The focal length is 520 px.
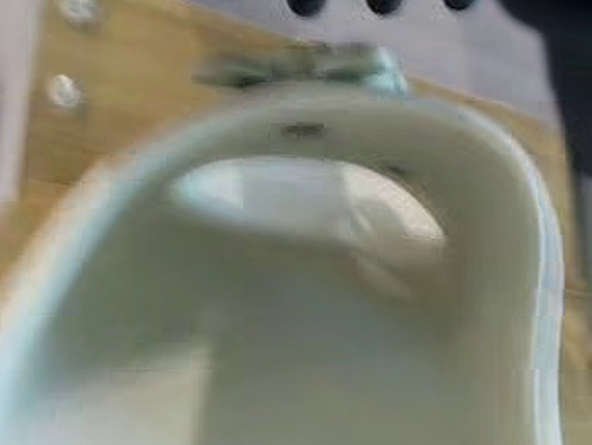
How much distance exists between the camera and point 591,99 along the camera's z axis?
0.231ft

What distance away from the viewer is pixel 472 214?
166 millimetres

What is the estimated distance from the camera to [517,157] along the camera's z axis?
14.6cm

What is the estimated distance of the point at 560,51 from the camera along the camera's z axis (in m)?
0.07

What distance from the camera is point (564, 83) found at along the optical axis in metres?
0.07

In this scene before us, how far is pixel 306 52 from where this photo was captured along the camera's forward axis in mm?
144

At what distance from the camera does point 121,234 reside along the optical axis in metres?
0.17
